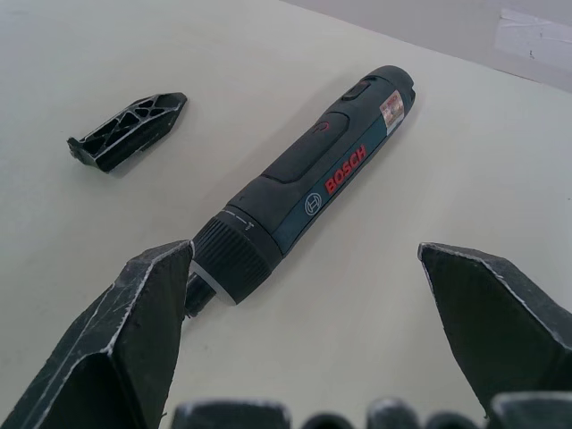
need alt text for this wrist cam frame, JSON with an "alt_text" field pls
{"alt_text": "A Bosch power tool and a small black ribbed part on a pale tabletop, with dark gripper fingers in the foreground"}

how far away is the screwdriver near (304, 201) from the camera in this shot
16.6 centimetres

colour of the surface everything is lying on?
off-white

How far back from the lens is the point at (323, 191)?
17.3 centimetres

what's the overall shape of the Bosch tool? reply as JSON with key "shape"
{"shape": "long, roughly cylindrical"}

